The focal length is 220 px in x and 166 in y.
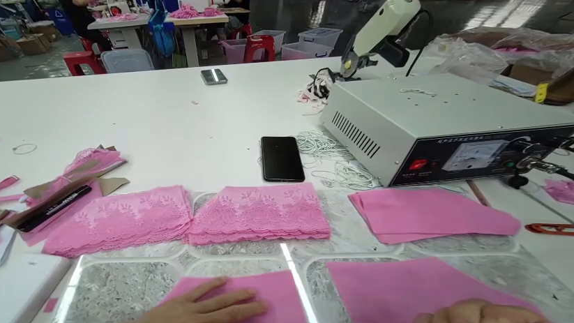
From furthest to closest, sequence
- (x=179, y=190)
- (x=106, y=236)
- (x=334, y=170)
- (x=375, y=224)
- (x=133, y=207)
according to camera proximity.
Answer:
(x=334, y=170)
(x=375, y=224)
(x=179, y=190)
(x=133, y=207)
(x=106, y=236)

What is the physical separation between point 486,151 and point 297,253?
0.373 meters

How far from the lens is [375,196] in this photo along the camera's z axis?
1.326ft

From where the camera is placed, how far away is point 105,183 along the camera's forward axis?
13.39 inches

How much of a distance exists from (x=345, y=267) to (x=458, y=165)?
11.88 inches

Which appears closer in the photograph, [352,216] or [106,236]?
[106,236]

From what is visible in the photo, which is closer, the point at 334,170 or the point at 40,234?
the point at 40,234

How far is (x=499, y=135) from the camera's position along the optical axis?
0.450 meters

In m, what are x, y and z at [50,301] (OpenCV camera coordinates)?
(-0.282, 0.226, 0.169)

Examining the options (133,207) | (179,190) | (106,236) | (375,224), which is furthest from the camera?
(375,224)

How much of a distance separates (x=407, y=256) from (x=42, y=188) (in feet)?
1.915

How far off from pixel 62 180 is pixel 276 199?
0.381m

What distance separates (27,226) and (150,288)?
25.3 centimetres

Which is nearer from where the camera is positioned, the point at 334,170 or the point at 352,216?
the point at 352,216

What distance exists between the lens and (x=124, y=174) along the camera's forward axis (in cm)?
40.5

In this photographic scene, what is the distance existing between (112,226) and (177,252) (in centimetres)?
10.7

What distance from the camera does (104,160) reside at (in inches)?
14.22

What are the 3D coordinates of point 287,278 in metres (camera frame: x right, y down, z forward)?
(0.004, 0.193, 0.258)

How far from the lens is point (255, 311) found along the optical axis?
0.657 ft

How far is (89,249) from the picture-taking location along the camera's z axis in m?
0.222

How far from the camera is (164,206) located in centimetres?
29.0

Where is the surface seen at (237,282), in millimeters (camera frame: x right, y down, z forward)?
(-55, 194, 235)

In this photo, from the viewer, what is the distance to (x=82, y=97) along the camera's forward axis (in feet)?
3.229
